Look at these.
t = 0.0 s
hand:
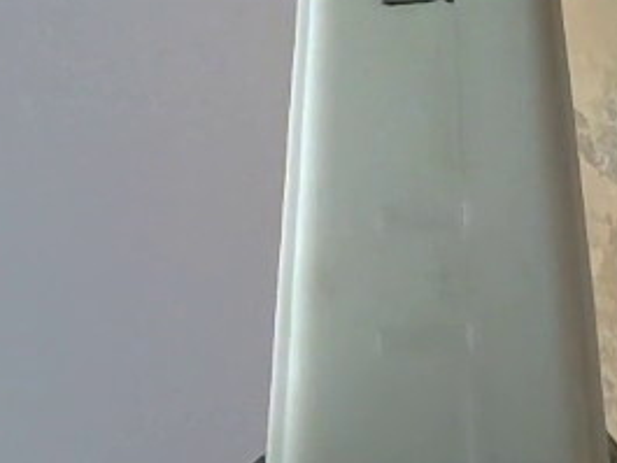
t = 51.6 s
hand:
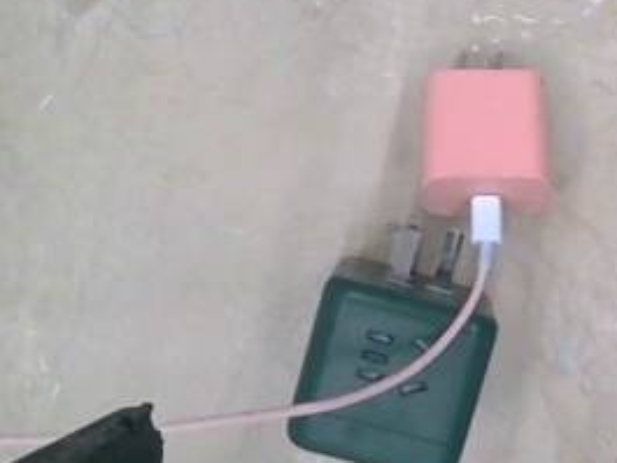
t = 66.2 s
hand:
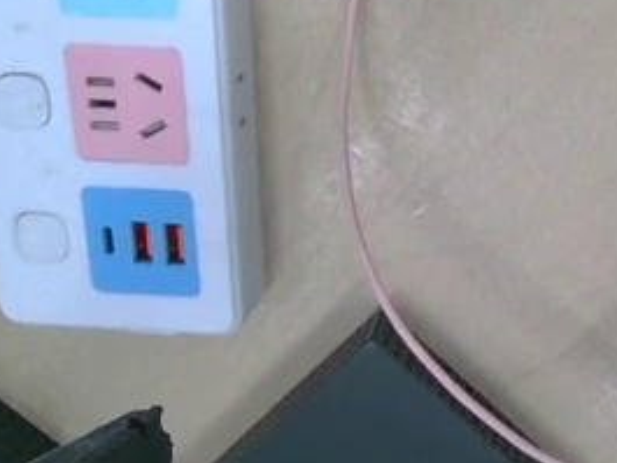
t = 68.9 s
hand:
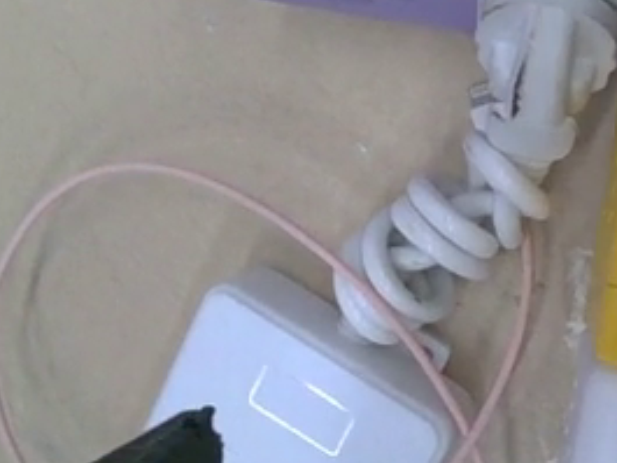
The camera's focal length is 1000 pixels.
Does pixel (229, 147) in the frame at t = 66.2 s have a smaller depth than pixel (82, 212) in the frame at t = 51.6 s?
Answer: Yes.
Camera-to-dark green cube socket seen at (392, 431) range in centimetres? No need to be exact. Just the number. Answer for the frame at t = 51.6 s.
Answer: 32
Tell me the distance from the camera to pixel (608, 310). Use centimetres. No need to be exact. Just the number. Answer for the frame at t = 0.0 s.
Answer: 33
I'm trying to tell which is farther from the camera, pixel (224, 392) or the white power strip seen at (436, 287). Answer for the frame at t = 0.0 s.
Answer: pixel (224, 392)
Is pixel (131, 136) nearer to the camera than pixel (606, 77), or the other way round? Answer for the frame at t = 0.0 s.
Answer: pixel (606, 77)
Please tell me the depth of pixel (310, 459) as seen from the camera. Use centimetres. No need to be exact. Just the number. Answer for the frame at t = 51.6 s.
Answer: 38
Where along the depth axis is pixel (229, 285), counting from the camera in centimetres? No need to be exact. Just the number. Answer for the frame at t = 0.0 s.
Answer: 59
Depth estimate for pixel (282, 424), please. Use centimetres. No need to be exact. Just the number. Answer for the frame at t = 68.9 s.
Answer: 28
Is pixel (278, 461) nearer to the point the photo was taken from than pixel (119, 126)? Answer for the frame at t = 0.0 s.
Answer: Yes.
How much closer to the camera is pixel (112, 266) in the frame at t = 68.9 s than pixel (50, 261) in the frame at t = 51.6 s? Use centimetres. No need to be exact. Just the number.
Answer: 6
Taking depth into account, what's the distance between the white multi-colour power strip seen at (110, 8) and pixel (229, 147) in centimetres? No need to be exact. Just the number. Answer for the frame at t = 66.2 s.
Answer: 5
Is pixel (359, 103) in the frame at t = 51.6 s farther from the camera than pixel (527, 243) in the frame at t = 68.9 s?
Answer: Yes.
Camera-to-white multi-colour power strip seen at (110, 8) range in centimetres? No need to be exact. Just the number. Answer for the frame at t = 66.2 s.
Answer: 30
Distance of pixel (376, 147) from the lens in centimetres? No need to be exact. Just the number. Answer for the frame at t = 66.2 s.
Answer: 32
